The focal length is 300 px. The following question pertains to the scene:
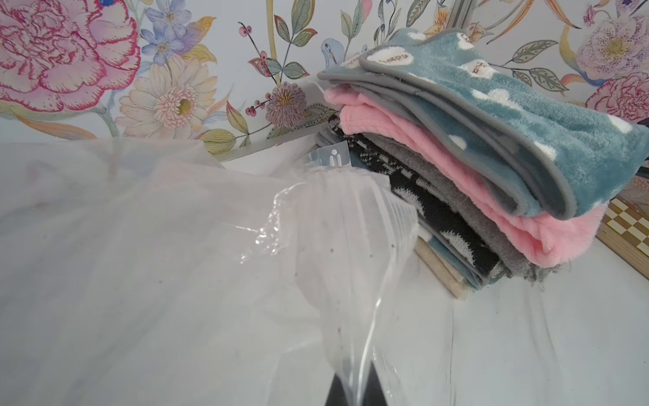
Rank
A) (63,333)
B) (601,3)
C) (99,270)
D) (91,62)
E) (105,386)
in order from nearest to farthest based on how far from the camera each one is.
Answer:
(105,386) < (63,333) < (99,270) < (91,62) < (601,3)

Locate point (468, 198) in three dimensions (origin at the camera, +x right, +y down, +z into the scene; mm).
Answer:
(159, -5, 309)

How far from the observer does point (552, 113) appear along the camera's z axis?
262mm

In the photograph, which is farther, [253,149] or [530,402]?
[253,149]

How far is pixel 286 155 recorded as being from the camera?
520 millimetres

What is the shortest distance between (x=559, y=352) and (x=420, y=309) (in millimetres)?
177

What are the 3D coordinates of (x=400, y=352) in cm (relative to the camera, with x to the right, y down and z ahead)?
(8.3, 15.3, 31.1)

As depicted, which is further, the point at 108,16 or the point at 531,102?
the point at 108,16

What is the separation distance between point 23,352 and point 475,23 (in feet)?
3.022

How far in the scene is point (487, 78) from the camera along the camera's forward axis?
0.336 metres

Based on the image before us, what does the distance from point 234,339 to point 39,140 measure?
314mm

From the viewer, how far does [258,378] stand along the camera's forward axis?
0.935 ft

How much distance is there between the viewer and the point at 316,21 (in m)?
0.515

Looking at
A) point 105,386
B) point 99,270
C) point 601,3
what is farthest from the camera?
point 601,3

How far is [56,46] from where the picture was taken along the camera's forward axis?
0.347 meters

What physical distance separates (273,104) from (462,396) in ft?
1.633

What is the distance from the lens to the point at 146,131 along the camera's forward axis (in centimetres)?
44.5

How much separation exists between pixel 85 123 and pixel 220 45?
0.191 meters

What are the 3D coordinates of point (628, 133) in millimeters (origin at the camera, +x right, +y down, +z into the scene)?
(269, -58, 232)

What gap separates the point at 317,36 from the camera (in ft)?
1.738

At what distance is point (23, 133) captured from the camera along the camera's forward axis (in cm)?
37.0

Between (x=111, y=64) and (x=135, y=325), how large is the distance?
0.923 ft

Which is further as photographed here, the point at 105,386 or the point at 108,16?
the point at 108,16
